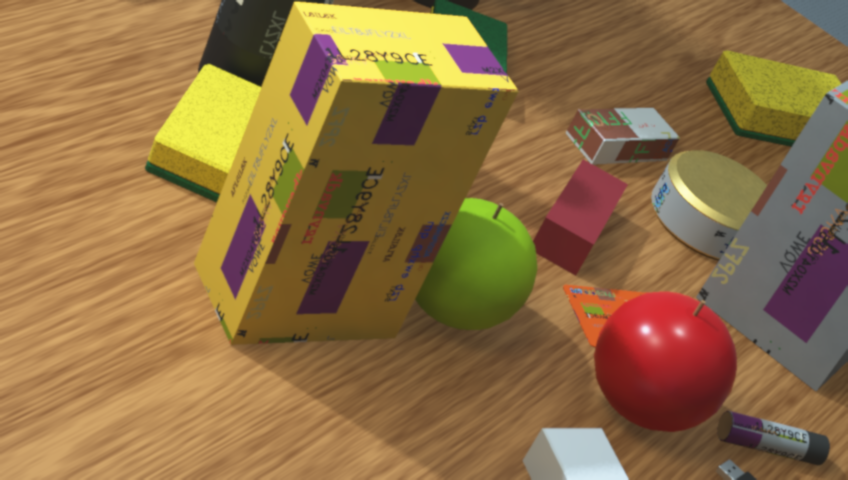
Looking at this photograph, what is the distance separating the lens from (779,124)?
1.238 metres

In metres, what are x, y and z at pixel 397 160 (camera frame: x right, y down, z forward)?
(-0.013, -0.039, 0.798)

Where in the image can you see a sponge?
(767, 96)

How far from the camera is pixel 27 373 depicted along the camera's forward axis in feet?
2.547

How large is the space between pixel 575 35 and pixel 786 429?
433 mm

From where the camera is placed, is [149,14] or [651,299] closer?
[651,299]

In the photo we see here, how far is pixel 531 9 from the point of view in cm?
127.1

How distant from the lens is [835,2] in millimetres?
3707

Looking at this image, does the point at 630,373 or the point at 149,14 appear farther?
the point at 149,14

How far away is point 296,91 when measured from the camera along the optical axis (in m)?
0.782

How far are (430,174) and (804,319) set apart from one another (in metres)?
0.310

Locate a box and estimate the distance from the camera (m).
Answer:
(350, 173), 0.791 m

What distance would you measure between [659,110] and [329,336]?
444 mm

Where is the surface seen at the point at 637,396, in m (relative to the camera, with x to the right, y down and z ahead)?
(0.117, 0.086, 0.884)

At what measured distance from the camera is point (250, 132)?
824mm

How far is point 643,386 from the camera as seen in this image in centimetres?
87.9

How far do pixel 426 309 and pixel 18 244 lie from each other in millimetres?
225

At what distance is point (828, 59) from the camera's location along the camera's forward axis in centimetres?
141.2

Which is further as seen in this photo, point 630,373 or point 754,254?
point 754,254
